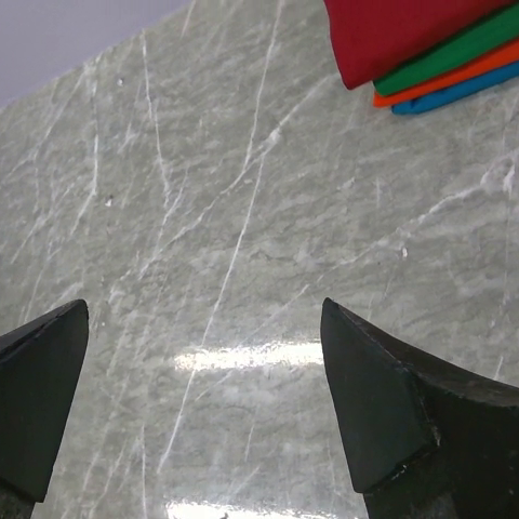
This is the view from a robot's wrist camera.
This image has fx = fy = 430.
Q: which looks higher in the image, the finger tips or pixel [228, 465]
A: the finger tips
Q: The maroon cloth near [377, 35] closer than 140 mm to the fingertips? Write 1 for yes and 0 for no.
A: 0
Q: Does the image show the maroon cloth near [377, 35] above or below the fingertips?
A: above
